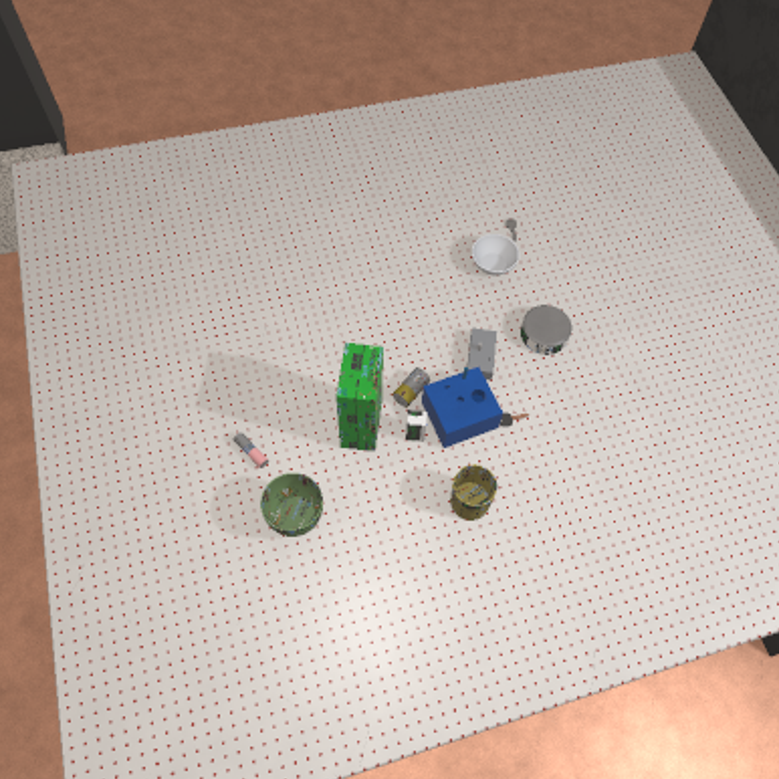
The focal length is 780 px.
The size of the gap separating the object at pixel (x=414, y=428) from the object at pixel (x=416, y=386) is 30 mm.
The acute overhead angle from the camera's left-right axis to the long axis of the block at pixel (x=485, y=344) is 82°.
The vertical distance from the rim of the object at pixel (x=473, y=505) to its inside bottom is 62 mm.
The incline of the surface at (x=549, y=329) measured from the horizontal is 0°.
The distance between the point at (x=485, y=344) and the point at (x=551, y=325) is 120 mm.
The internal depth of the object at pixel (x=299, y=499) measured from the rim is 58 mm.
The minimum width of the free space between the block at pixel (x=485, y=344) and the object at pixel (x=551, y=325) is 45 mm.
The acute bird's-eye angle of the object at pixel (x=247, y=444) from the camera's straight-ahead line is 46°.
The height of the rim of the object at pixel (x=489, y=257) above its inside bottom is 31 mm.
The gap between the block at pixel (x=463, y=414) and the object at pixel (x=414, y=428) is 13 mm.
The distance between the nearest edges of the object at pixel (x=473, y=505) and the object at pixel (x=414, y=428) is 90 mm.
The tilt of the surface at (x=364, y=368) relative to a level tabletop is 0°.
